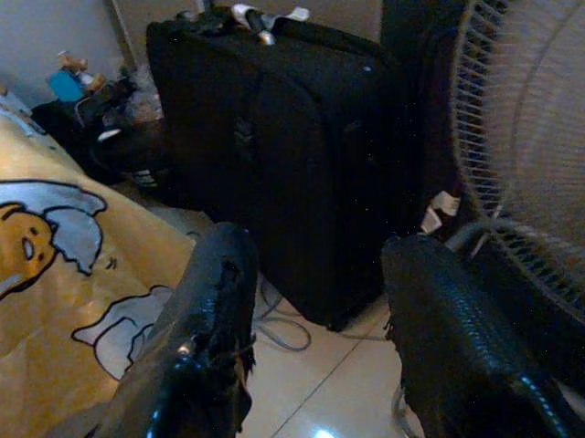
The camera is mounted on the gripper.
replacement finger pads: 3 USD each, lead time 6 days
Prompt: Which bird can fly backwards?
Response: The hummingbird

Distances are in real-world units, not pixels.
Prompt: How far off is point (110, 119) from point (382, 76)? A rough figure will do.
Response: about 91 cm

Prompt: What's the camera depth reading for point (64, 188)? A rough figure will do.
Response: about 50 cm

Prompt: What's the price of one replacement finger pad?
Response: One replacement finger pad costs 3 USD.

Prompt: Camera distance of the black suitcase @ (292, 137)? A rough figure will do.
Response: about 56 cm

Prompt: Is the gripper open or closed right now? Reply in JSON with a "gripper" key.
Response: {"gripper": "open"}

Prompt: Find the depth of point (494, 114). A rough figure will do.
Response: about 34 cm

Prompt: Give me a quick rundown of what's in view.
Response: A black soft-sided suitcase stands upright on a pale tiled floor, with the two dark gripper fingers in front of it. There's a yellow fabric with cartoon characters on the left and a fan with a wire grille on the right. Some cables run across the floor and a few small items are piled in the back left.

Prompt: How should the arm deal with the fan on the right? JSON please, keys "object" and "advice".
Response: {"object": "fan", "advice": "Keep the fingers out of the wire grille, make sure it's switched off before touching it, and don't snag any cables nearby."}

